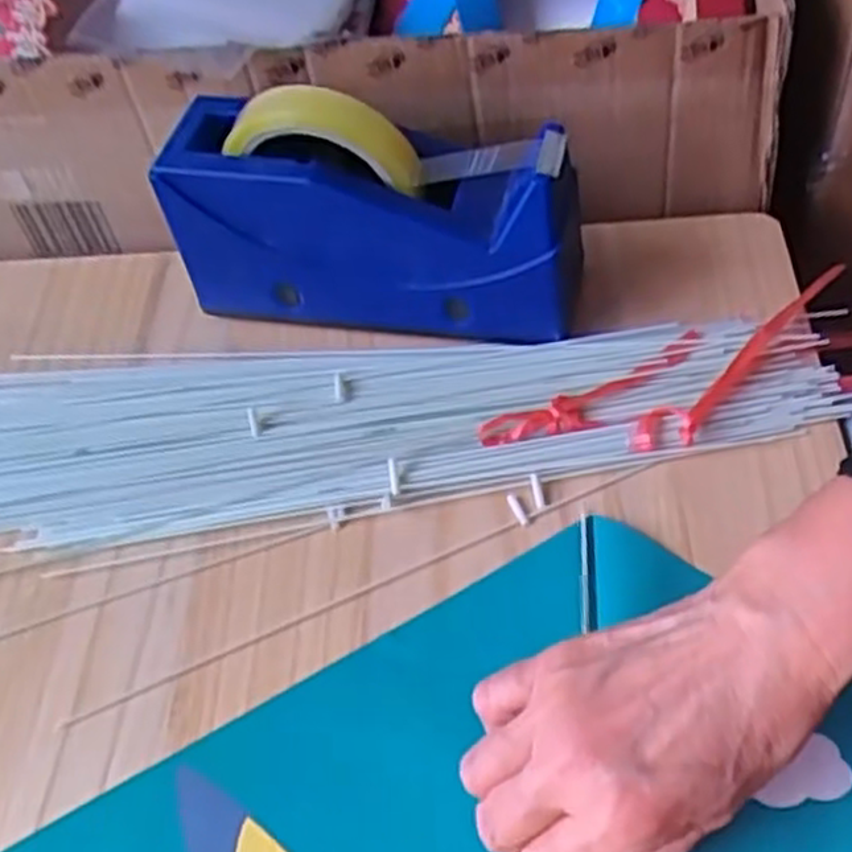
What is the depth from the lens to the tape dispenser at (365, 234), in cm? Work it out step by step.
Opposite edges: (155, 199), (580, 237)
Actual size across the line of sight ≈ 21.5 cm
Size in the image = √((580 − 155)² + (237 − 199)²) = 427 px
Focal length ≈ 920 px
Depth = focal length × actual size / size in the image = 920 × 21.5 / 427 = 46.3 cm
